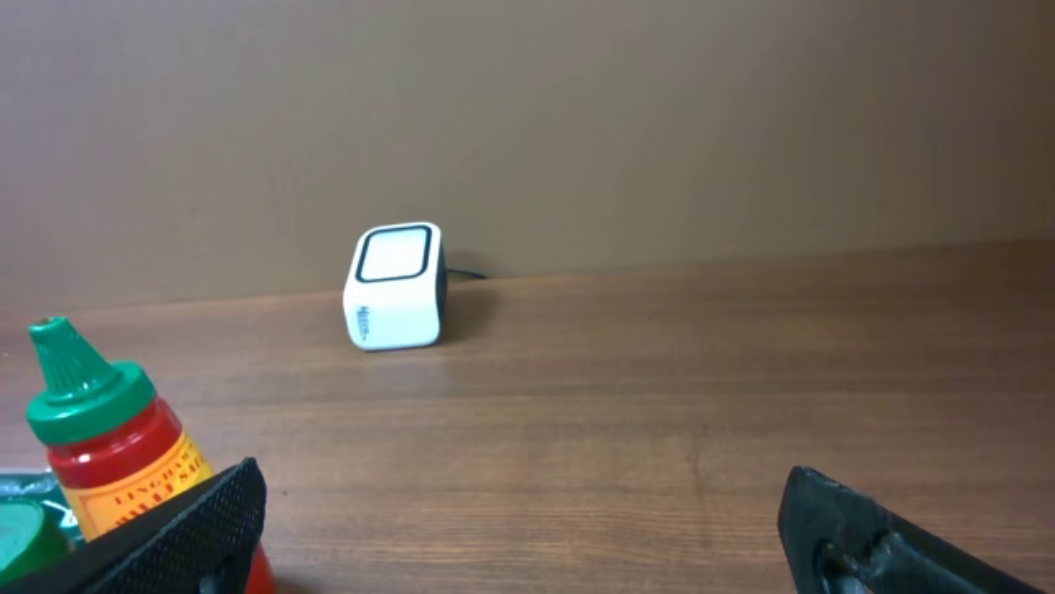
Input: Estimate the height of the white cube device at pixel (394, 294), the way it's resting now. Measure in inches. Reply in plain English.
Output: As it sits, the white cube device at pixel (394, 294) is 3.3 in tall.
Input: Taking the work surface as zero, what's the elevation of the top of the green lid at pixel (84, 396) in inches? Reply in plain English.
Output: Measured up from the work surface, the highest point of the green lid at pixel (84, 396) is at 7.1 in.
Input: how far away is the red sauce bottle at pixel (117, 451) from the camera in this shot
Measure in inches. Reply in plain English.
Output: The red sauce bottle at pixel (117, 451) appears at a camera distance of 8.2 in.
